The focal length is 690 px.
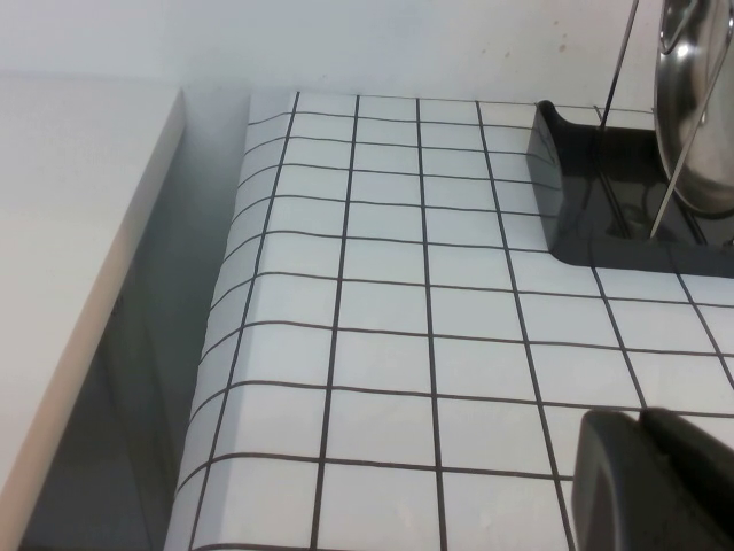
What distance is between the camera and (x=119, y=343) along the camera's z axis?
0.675m

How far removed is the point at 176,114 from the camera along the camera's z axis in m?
0.555

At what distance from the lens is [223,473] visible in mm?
294

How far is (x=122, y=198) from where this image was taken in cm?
44.6

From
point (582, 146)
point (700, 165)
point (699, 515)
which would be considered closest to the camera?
point (699, 515)

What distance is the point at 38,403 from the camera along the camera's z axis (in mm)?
315

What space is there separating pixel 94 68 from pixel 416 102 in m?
0.262

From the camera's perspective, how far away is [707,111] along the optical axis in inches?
15.67

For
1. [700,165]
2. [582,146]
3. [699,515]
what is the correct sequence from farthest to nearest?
1. [582,146]
2. [700,165]
3. [699,515]

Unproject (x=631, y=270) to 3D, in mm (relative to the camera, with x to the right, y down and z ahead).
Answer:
(159, -9, 413)

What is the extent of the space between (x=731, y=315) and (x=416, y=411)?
0.197m

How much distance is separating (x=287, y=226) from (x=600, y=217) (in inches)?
8.40

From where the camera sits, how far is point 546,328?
372 millimetres

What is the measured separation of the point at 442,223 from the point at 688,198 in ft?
0.507

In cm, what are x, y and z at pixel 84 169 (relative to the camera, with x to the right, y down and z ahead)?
(-18.7, -7.8, 46.7)

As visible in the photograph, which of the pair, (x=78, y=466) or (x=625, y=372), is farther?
(x=78, y=466)

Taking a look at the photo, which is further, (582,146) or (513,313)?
(582,146)

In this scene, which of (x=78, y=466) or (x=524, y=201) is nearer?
(x=524, y=201)

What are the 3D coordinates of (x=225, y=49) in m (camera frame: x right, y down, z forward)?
(-0.109, -0.187, 0.553)

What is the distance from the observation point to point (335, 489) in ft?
0.949

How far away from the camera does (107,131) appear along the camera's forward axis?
509mm

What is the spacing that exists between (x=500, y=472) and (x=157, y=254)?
0.468 meters

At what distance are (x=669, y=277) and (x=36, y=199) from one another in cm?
38.9
